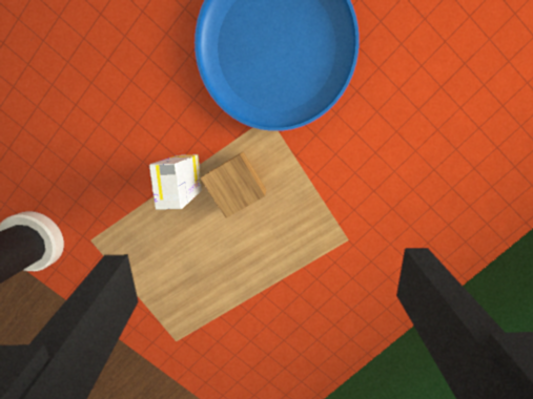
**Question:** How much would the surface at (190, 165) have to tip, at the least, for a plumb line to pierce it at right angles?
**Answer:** ~90°

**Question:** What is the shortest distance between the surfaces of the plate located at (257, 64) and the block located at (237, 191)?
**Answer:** ~3.6 centimeters

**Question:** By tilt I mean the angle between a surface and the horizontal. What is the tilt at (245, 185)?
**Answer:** ~0°

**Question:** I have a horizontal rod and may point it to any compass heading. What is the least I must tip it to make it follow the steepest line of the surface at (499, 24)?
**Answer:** ~0°

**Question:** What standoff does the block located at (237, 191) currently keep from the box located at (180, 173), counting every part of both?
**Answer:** ~1.0 centimeters

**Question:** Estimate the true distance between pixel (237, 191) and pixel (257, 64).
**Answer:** ~16.8 centimeters

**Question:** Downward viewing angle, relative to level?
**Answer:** ~76°

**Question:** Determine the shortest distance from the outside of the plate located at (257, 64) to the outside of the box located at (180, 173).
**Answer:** ~7.2 centimeters

